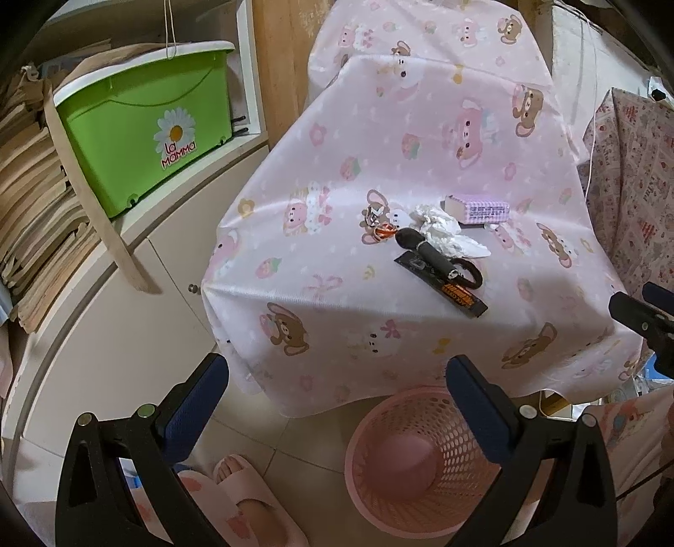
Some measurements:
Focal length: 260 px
[request] Distance between point (145, 321) and point (450, 309) please
(in inches) Reply in plain English.
[reply] The Euclidean distance from point (145, 321) to point (450, 309) measures 18.8in.
[request] Point (327, 455) to point (406, 146), how far? (in inches) Reply in plain English.
[reply] The Euclidean distance from point (327, 455) to point (406, 146) measures 23.0in.
[request] Answer this for the image: point (250, 179) closer to the camera than point (415, 404)? (Y/N)
[reply] Y
[request] Tell me how far into the scene point (406, 146) sits, measured from the camera. (in inches) Reply in plain English.
[reply] Point (406, 146) sits 11.0in from the camera.
[request] the camera and point (450, 309) more than 4in apart? (Y/N)
[reply] Y
[request] 7.8in — is point (331, 442) closer than that to the camera? (Y/N)
[reply] N
[request] Of the two, point (145, 321) and point (327, 455), which one is farther back? Reply in plain English.
[reply] In this photo, of point (145, 321) and point (327, 455), the more distant one is point (327, 455).
[request] For the log: distance between point (331, 442) and point (415, 404)? (in inches) Reply in plain English.
[reply] The 3D distance between point (331, 442) and point (415, 404) comes to 9.2in.
